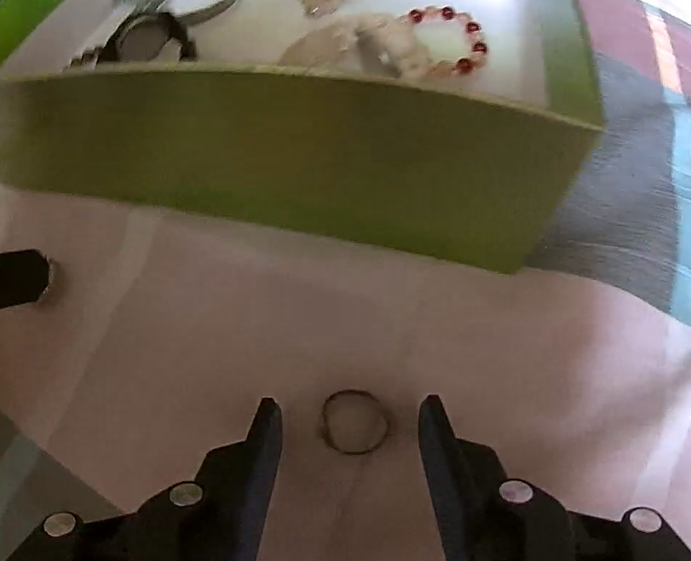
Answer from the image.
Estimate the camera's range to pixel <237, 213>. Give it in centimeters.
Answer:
15.5 centimeters
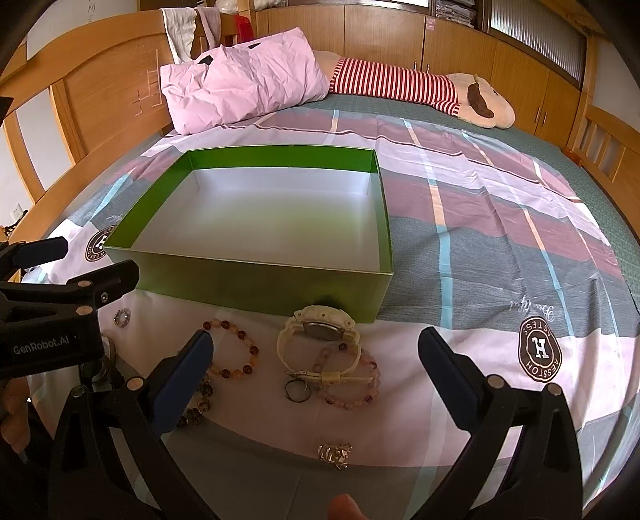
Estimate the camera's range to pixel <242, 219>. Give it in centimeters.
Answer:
30.8 centimeters
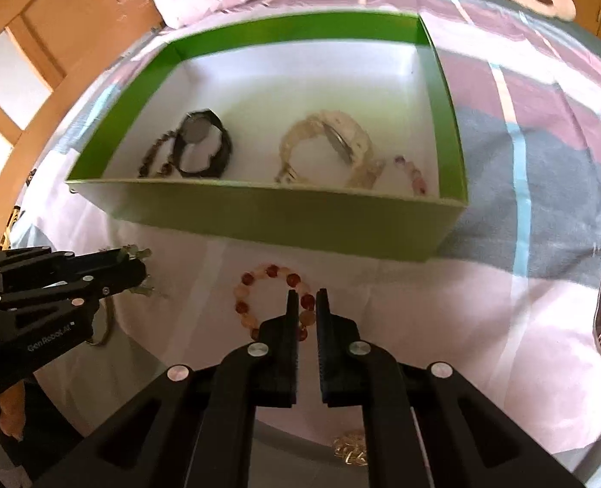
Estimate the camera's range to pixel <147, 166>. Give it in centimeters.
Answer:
22.5 centimeters
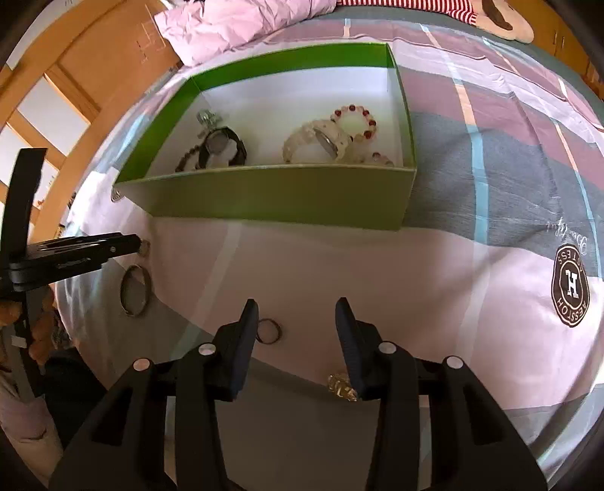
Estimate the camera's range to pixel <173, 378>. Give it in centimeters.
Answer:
6.3 centimeters
